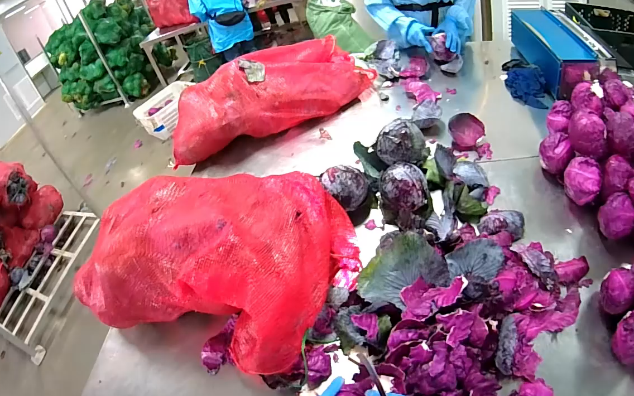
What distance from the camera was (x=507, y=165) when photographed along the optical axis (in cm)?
84.8

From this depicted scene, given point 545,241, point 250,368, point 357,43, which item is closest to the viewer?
point 250,368

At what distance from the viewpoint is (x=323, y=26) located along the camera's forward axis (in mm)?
2473

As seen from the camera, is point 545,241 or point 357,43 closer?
point 545,241

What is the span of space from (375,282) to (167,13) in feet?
10.55

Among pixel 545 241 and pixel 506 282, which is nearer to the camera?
pixel 506 282

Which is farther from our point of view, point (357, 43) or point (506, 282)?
point (357, 43)

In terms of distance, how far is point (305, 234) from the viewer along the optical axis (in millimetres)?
652

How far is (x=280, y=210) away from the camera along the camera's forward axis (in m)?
0.68

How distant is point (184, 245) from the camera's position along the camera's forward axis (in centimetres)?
61.9

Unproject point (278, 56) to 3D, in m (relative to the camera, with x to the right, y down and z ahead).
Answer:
(-0.127, -0.493, 1.128)

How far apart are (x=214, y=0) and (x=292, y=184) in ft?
7.90

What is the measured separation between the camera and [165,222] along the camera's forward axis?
2.121ft

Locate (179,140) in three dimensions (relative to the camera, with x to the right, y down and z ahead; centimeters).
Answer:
(-46.0, -19.2, 107.8)

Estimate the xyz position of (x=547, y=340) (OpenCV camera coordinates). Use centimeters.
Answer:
(46.0, 28.4, 51.6)

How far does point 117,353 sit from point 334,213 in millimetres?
622

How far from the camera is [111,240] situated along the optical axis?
641mm

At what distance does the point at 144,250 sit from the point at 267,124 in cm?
62.5

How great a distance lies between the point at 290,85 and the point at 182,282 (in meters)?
0.77

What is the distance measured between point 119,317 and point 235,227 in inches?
13.76

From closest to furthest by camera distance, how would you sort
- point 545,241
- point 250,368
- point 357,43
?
1. point 250,368
2. point 545,241
3. point 357,43

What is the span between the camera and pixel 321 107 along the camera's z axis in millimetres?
1143

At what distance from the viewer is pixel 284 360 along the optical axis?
0.57 meters
